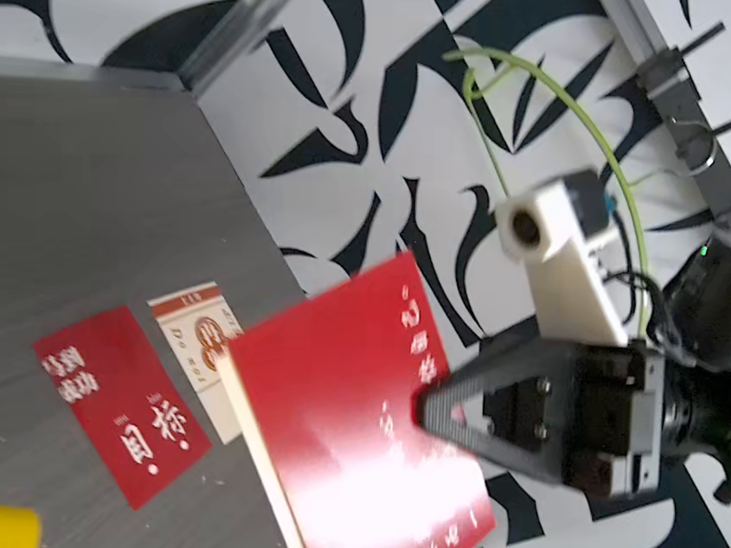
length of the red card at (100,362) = 14.2 centimetres.
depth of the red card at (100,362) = 47.5 centimetres.
